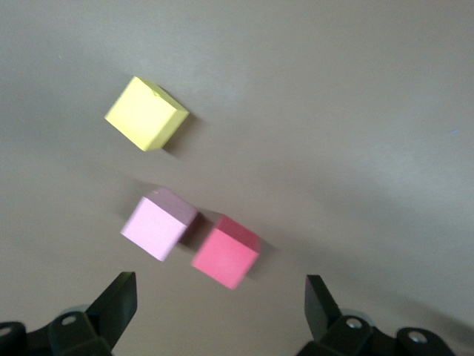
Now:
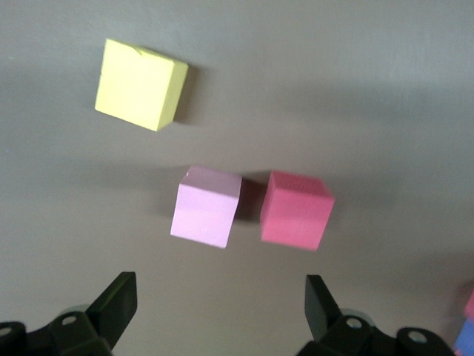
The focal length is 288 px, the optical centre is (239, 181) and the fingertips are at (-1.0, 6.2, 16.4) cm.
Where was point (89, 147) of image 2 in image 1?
[87, 142]
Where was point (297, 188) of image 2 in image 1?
[234, 235]
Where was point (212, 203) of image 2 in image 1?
[164, 222]
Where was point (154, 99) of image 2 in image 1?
[151, 128]
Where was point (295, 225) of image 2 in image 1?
[221, 263]
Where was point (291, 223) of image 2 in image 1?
[219, 261]
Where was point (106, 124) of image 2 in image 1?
[108, 130]
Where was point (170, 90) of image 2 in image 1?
[167, 125]
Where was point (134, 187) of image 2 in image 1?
[108, 186]
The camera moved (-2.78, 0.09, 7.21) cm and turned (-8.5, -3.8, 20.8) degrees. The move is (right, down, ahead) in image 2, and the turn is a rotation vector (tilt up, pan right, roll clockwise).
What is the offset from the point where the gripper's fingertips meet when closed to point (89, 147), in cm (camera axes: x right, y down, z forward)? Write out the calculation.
In image 1: (87, 142)
Lens distortion: small
Corrected for the turn = (87, 142) rotated by (8.5, 3.8, -20.8) degrees = (97, 153)
Disparity in x = 97 − 89 = 8 px, too small to triangulate
Estimated depth ≈ 33.4 cm
Right of the camera ≈ -17.6 cm
Down from the camera ≈ -4.0 cm
From the fingertips = (right, down, depth) − fingertips = (-17.6, -4.0, 33.4) − (-1.0, 6.2, 16.4) = (-16.6, -10.2, 17.0) cm
If I closed now, would that point be between the fingertips? no
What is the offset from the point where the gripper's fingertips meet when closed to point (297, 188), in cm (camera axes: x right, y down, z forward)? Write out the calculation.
In image 1: (234, 235)
Lens distortion: small
Corrected for the turn = (234, 235) rotated by (8.5, 3.8, -20.8) degrees = (264, 188)
Disparity in x = 264 − 297 = -33 px
Pixels from centre = 264 − 239 = 25 px
Depth = (focal length × move right − pixels from centre × move ahead) ÷ disparity = (288 × (-2.78) − 25 × 7.21) ÷ (-33) = (-800.64 − 180.25) ÷ (-33) = -980.89 ÷ (-33) = 29.7 cm
Right of the camera = (x − centre x) × depth ÷ focal length = (297 − 239) × 29.7 ÷ 288 = 6.0 cm
Down from the camera = (y − centre y) × depth ÷ focal length = (188 − 181) × 29.7 ÷ 288 = 0.7 cm
From the fingertips = (right, down, depth) − fingertips = (6.0, 0.7, 29.7) − (-1.0, 6.2, 16.4) = (7.0, -5.5, 13.3) cm
If I closed now, would that point be between the fingertips? no
